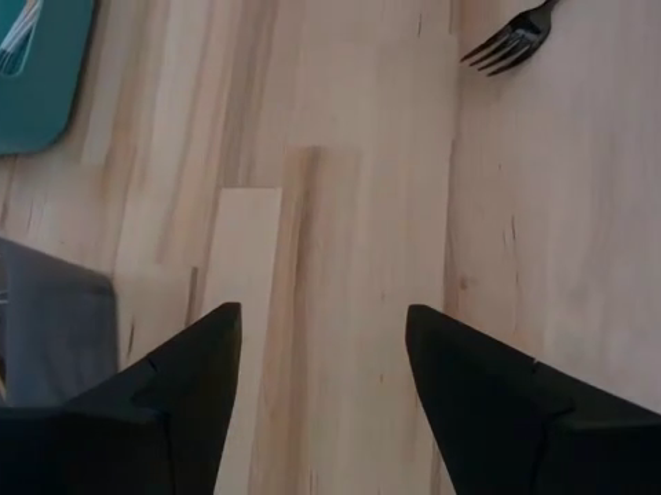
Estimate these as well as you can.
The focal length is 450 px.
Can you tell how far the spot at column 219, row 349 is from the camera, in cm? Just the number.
8
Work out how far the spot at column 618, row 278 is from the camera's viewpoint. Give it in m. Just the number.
0.21
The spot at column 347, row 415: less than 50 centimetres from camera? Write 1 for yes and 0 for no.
1
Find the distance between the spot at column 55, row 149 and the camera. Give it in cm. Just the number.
32
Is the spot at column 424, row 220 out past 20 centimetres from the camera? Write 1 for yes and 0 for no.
1
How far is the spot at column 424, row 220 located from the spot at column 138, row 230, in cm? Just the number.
18
